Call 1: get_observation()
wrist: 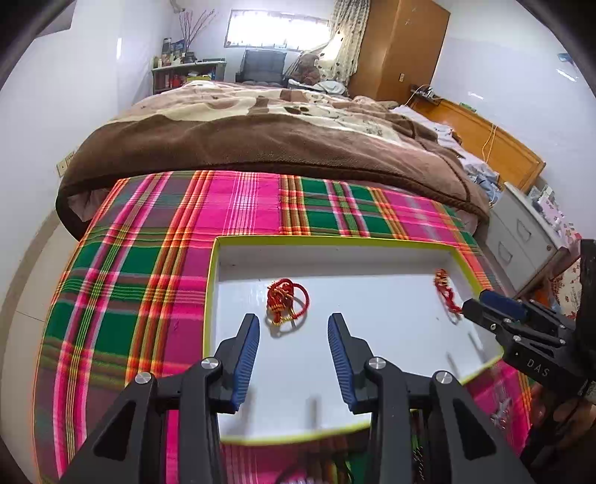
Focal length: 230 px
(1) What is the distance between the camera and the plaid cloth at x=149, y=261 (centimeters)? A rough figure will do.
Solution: 19
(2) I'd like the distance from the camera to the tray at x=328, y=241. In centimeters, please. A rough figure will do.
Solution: 21
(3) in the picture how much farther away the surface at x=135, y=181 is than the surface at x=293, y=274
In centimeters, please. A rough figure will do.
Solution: 6
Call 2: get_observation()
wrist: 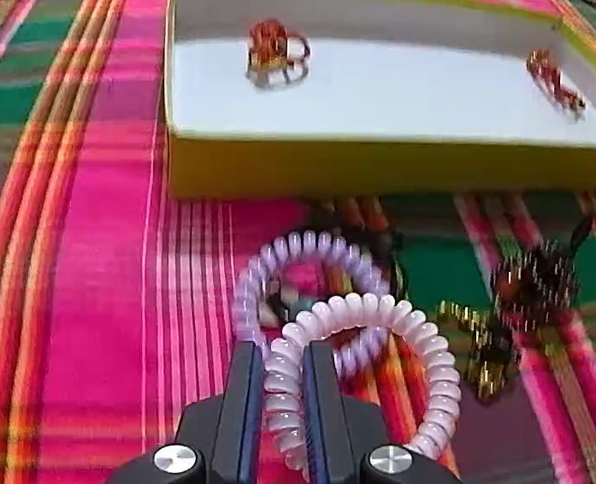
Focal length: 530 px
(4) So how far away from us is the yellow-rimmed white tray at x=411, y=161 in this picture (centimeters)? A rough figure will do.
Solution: 21
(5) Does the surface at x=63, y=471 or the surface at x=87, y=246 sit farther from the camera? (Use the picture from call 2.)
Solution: surface at x=87, y=246
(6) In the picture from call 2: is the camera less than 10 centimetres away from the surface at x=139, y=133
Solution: no
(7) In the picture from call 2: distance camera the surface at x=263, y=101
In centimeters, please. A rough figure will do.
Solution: 25
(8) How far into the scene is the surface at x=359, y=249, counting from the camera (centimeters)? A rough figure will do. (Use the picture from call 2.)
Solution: 20
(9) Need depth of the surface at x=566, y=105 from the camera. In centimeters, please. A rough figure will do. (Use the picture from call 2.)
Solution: 30
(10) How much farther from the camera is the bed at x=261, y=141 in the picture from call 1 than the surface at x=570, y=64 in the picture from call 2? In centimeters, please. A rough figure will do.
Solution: 24
